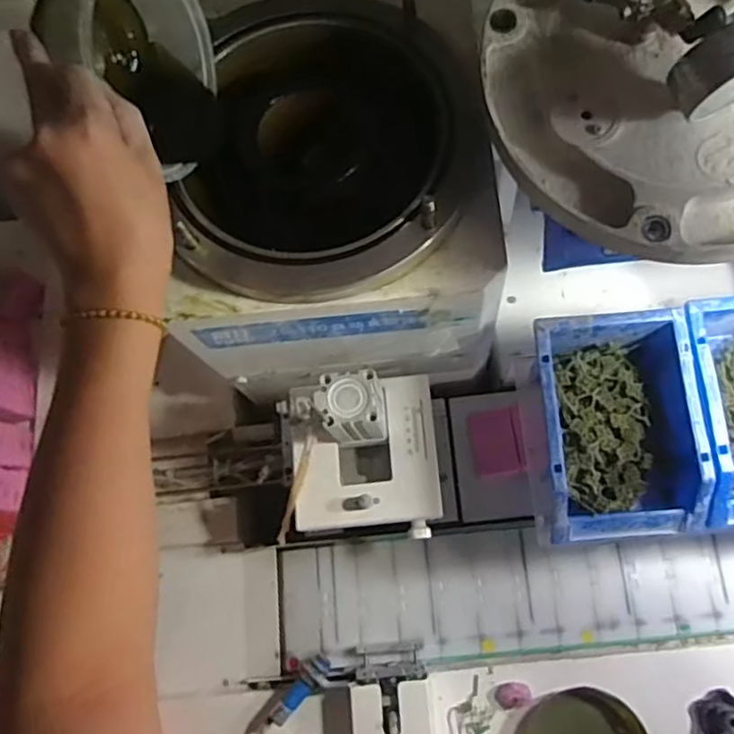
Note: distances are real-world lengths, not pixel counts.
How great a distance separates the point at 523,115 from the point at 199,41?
24.0 centimetres

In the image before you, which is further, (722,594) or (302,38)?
(722,594)

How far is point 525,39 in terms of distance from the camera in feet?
1.33

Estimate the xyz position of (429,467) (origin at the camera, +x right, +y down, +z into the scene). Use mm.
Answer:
(58, 89, 570)

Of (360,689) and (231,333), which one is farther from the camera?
(360,689)

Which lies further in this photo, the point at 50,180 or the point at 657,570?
the point at 657,570

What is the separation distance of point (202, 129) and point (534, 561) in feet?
1.60

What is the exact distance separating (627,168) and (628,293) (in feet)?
1.11

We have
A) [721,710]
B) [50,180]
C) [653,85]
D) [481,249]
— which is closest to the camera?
[50,180]

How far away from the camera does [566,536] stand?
1.640 ft

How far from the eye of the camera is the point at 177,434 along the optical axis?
71.3 centimetres

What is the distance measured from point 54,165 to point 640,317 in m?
0.41

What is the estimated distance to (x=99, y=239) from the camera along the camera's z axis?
0.34 metres

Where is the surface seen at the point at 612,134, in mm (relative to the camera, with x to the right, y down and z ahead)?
(152, -143, 385)

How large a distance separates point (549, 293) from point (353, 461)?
0.954 feet

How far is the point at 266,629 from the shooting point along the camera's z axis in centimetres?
65.4

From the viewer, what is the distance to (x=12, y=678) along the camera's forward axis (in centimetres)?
30.7

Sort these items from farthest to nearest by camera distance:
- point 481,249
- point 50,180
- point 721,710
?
1. point 721,710
2. point 481,249
3. point 50,180

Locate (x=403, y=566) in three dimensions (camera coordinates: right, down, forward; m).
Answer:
(0.039, 0.198, 0.635)

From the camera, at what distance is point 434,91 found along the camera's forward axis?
48.0cm

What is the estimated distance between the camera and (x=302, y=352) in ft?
1.85

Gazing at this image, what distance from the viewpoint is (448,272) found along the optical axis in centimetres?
46.7

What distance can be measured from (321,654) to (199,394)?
0.30 meters
